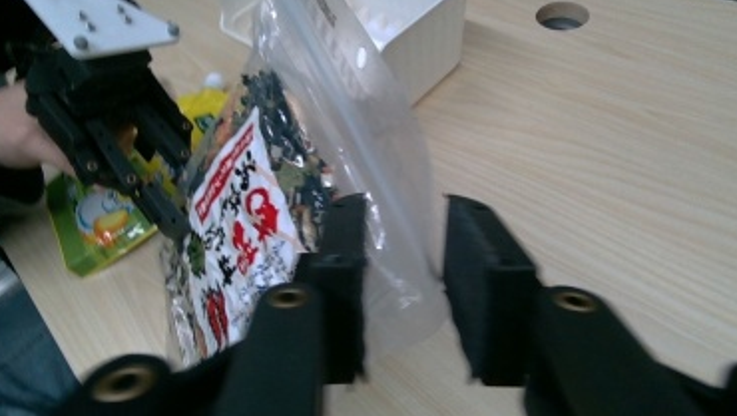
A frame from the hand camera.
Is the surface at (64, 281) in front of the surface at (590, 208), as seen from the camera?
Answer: No
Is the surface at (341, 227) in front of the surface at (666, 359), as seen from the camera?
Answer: Yes
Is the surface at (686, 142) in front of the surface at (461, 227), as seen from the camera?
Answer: No
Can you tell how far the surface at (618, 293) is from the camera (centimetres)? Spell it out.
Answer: Twenty-seven centimetres
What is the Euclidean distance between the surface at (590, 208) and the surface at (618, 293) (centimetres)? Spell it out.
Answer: Six centimetres
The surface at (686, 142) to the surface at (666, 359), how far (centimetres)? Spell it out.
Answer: Seventeen centimetres
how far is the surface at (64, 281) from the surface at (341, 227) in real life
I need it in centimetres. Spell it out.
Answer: Thirty-six centimetres
